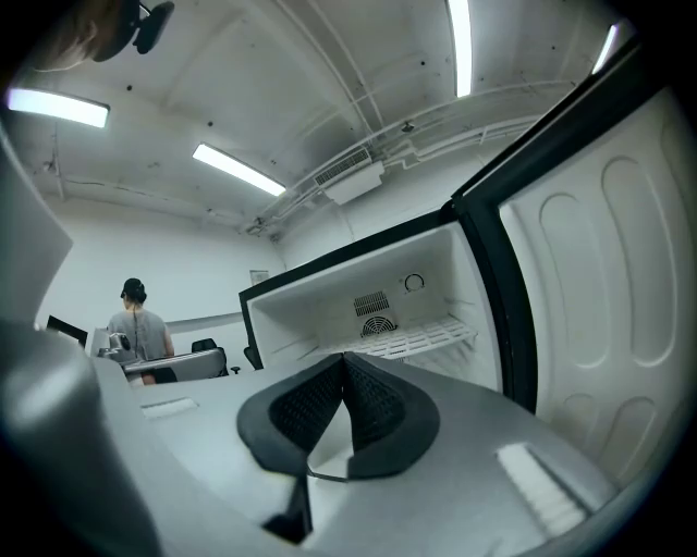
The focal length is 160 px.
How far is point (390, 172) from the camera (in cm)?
255.9
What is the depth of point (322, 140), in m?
2.011
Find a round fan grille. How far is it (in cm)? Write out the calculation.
Position in the image: (377, 324)
Endpoints: (362, 328), (391, 321)
Span in pixels = √((391 - 362)² + (328 - 321)²) = 30 px
Physical span ≈ 7.5 cm
Distance from the camera = focal length · physical span / span in pixels = 160 · 7.5 / 30 = 40.0 cm
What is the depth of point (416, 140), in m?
2.036
